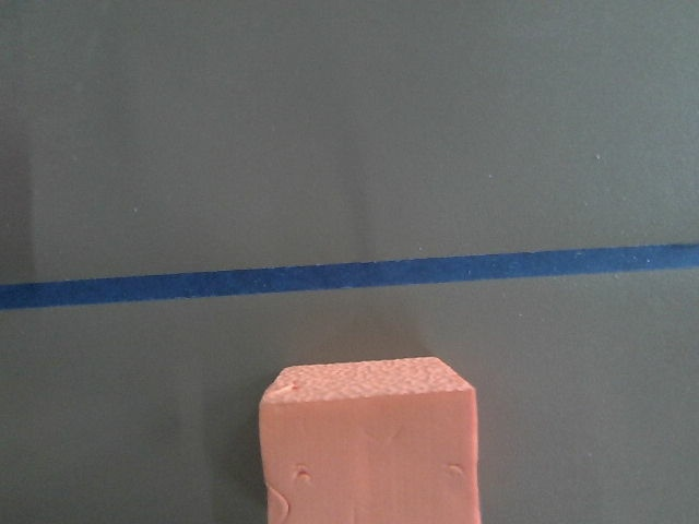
Input: Depth to the point at (x=430, y=86), please.
Output: approx. 19.8 cm
Input: From the camera's point of view, is the orange block located at (x=370, y=442) or the point at (x=297, y=333) farther away?
Output: the point at (x=297, y=333)
Input: How far is the point at (x=153, y=217) from where the picture was taken?
Output: approx. 19.7 cm
